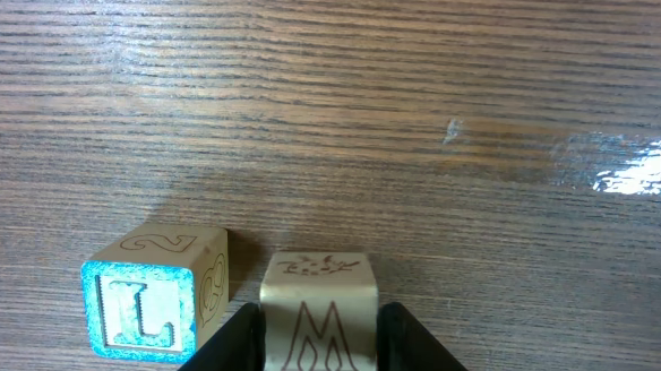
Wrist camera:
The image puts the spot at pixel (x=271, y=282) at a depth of 9.6 centimetres.
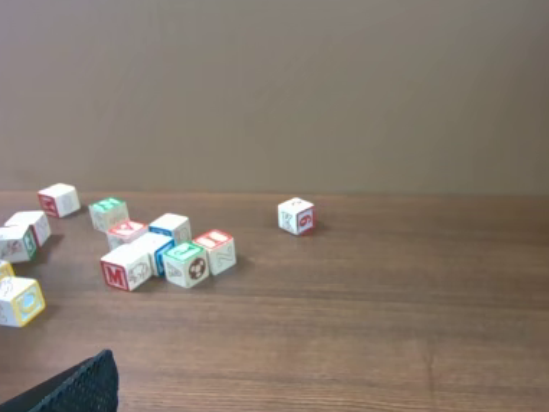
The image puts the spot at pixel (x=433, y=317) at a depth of 38.3 centimetres.
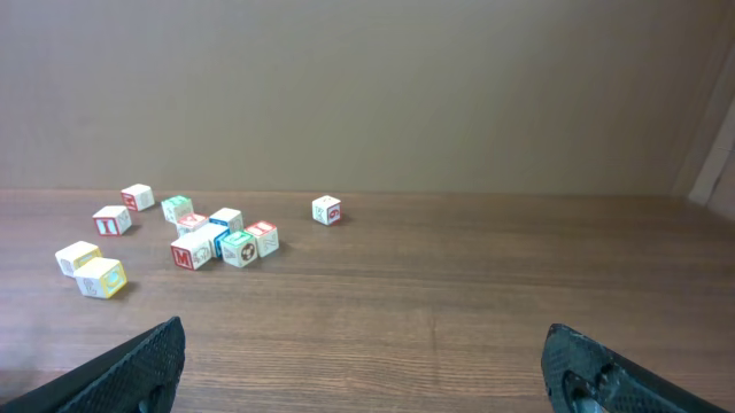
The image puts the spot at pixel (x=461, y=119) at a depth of 58.9 centimetres.
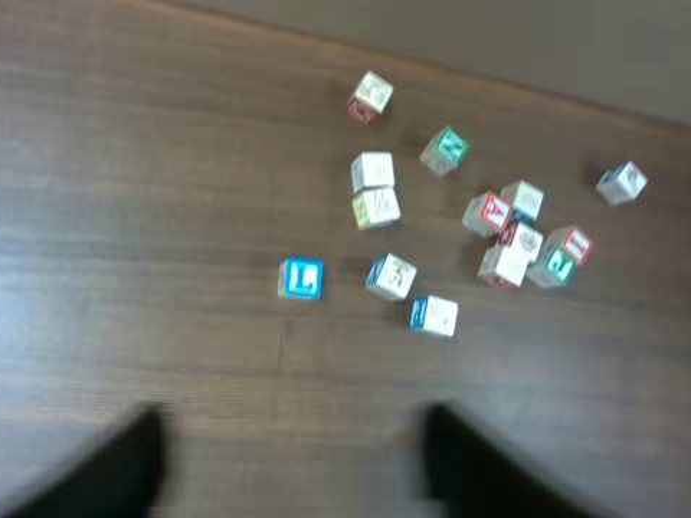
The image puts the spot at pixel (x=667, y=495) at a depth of 50.9 centimetres.
